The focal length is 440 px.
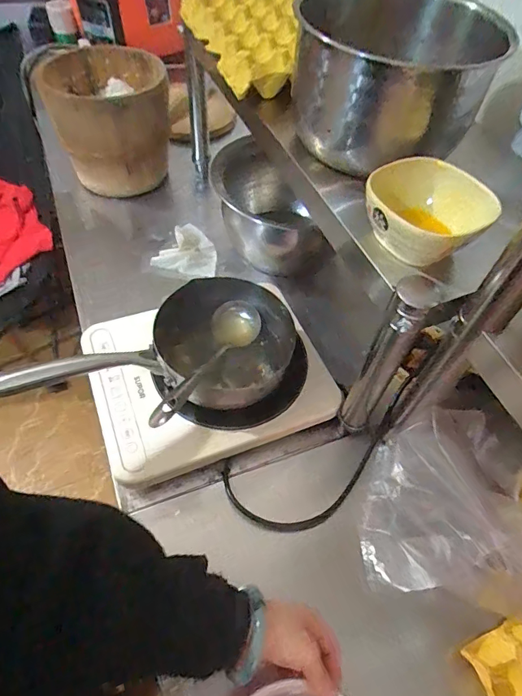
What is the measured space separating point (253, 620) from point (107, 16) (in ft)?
4.32

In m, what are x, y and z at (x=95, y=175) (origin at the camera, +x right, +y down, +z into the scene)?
(-0.323, -0.335, 0.849)

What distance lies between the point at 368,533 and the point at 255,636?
215 mm

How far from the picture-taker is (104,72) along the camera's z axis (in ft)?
2.70

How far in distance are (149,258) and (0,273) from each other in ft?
2.45

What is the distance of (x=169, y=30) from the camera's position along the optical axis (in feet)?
3.90

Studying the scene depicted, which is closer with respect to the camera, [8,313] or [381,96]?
[381,96]

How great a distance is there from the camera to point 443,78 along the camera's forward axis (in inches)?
16.15

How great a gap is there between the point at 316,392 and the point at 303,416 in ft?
0.13

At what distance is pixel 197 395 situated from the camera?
535 millimetres

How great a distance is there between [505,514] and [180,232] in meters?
0.65

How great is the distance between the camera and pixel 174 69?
3.510 ft

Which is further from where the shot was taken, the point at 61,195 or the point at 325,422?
the point at 61,195

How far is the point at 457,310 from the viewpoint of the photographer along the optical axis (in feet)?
1.31

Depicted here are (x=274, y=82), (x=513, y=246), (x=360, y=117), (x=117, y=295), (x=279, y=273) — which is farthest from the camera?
(x=279, y=273)

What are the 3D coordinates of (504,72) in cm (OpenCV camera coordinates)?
(30.7, -34.7, 55.0)

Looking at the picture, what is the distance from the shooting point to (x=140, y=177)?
0.87 metres

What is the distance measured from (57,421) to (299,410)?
100.9 centimetres

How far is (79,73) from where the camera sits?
0.80 metres

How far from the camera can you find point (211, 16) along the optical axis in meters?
0.63

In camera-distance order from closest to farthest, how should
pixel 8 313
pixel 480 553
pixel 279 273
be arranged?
pixel 480 553
pixel 279 273
pixel 8 313

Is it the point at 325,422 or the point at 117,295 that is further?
the point at 117,295

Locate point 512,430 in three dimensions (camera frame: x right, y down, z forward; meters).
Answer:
(0.360, 0.117, 0.623)
